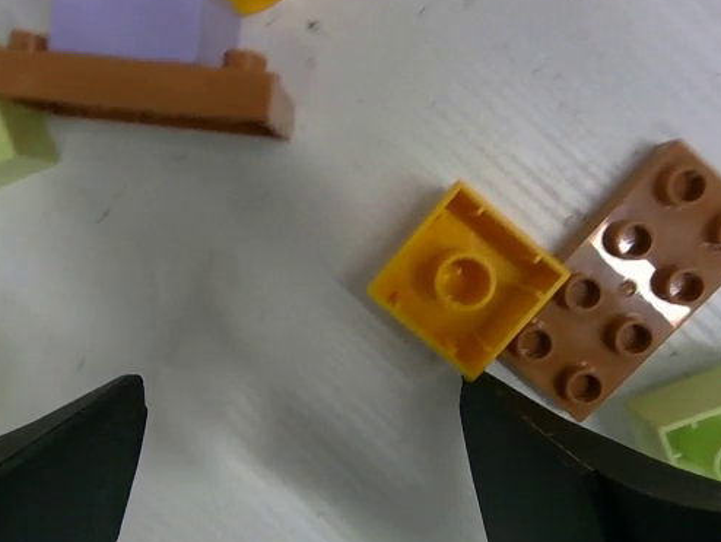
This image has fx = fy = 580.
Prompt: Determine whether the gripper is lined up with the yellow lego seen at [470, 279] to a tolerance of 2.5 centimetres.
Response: No.

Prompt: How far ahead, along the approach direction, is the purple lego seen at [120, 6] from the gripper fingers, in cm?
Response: 3.9

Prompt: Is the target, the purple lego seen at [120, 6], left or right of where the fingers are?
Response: left

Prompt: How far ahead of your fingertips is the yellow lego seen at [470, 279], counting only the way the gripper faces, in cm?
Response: 0.6

